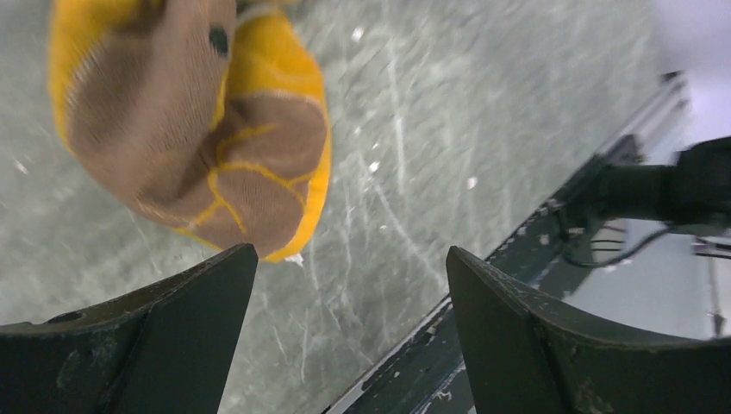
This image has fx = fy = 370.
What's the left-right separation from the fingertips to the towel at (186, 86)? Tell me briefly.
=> It comes to 6.9 centimetres to the left.
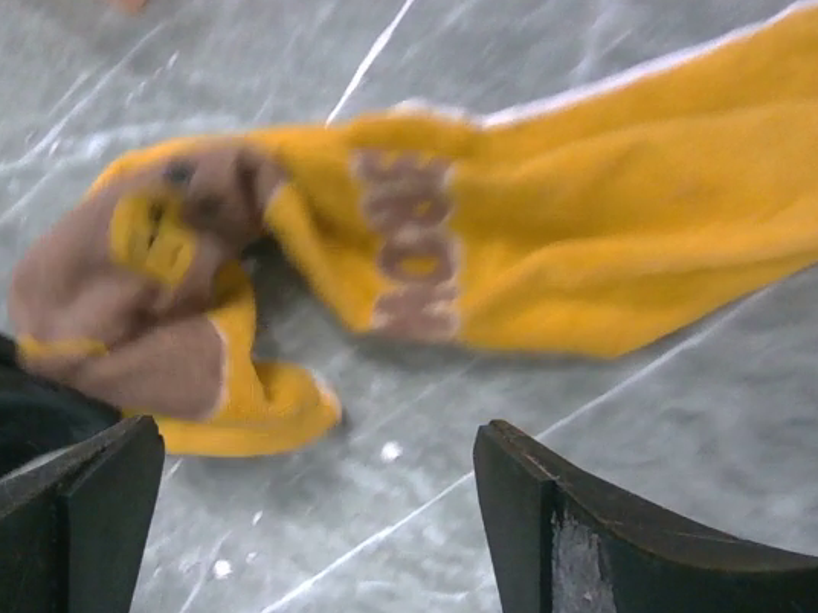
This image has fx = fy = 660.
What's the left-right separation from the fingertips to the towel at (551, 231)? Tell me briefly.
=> It comes to 8.7 centimetres to the right.
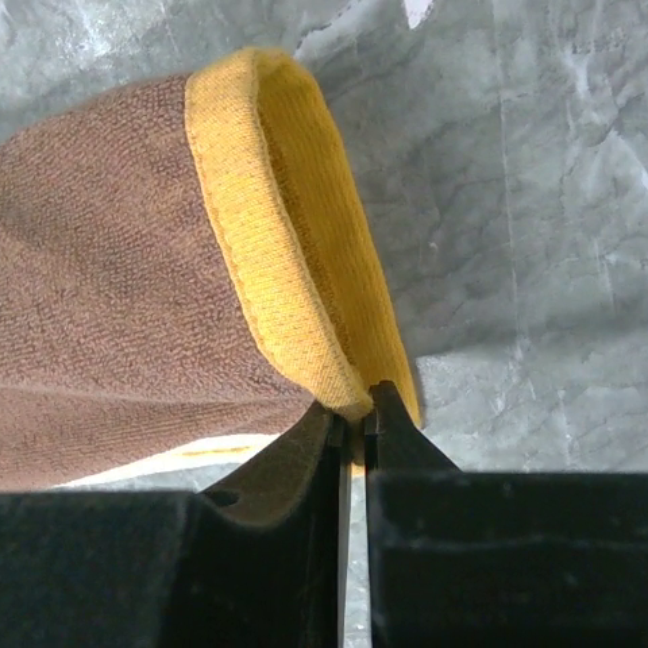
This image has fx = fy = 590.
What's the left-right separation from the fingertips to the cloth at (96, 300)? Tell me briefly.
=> It comes to 7.0 centimetres to the left.
